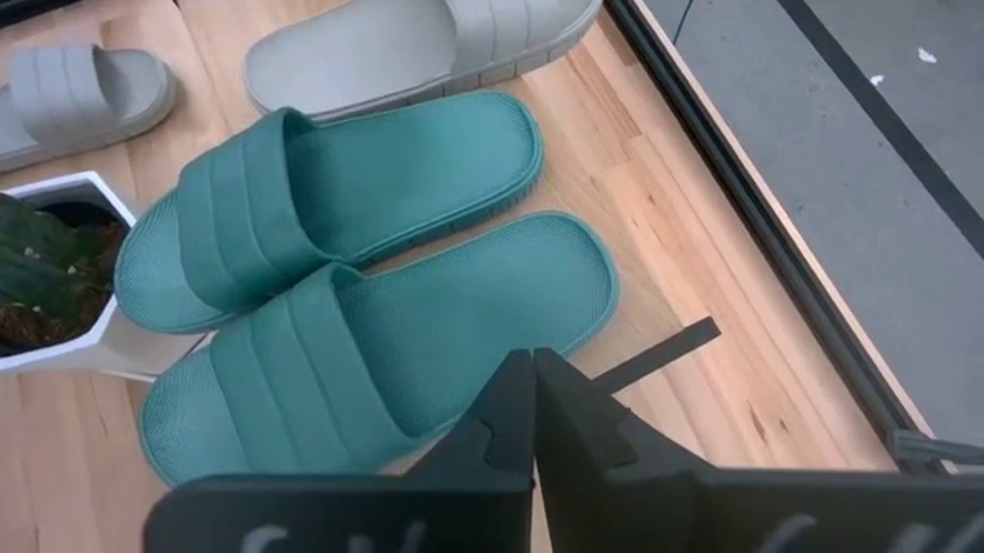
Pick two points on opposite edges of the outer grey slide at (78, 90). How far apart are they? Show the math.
True size ≈ 9.9 cm
Opposite edges: (67, 44), (93, 147)
Size in pixels = √((93 - 67)² + (147 - 44)²) = 106 px
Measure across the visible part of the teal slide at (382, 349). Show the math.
True size ≈ 25.0 cm
Opposite edges: (167, 481), (585, 226)
Size in pixels = √((585 - 167)² + (481 - 226)²) = 490 px
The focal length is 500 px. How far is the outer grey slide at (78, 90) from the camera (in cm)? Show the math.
Distance from the camera = focal length · true size / size in pixels = 500 · 9.9 / 106 = 46.7 cm
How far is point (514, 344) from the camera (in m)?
0.261
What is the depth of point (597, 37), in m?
0.526
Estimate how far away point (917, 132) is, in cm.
143.2
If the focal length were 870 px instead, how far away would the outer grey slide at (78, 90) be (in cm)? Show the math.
Distance from the camera = focal length · true size / size in pixels = 870 · 9.9 / 106 = 81.3 cm
